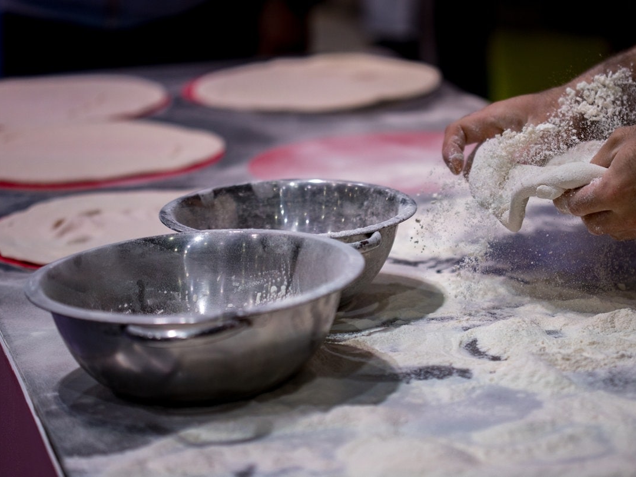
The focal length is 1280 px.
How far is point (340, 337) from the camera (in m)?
1.130
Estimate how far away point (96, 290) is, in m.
1.065
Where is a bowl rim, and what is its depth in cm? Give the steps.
Position in the image: (197, 318)
Endpoints: (29, 300), (363, 270)
Apparent span = √((363 - 29)² + (300 - 270)²) = 335 px
Actual span ≈ 25.3 cm
Depth = focal length × actual span / apparent span = 1280 × 25.3 / 335 = 96.7 cm
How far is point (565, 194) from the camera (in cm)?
114.3
